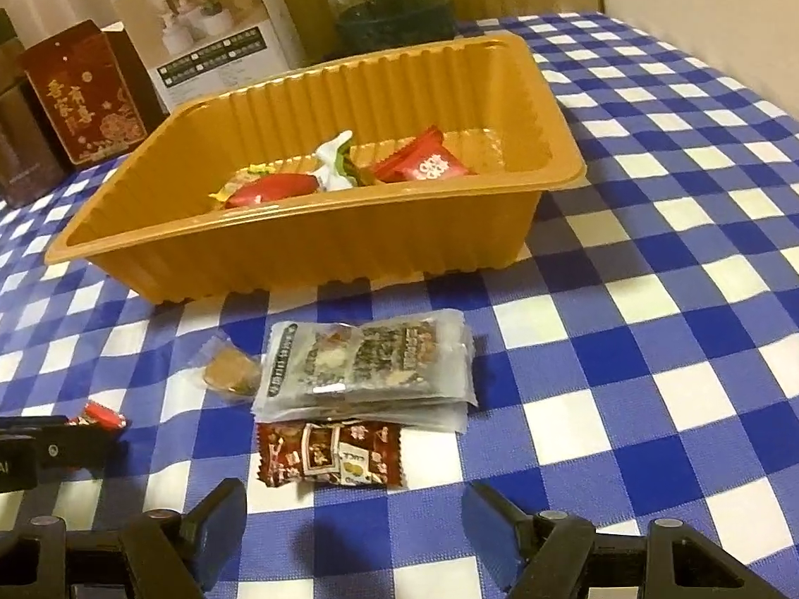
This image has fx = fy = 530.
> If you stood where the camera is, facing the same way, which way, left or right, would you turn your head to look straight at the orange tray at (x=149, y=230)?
left
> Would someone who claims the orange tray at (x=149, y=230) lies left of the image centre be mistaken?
no
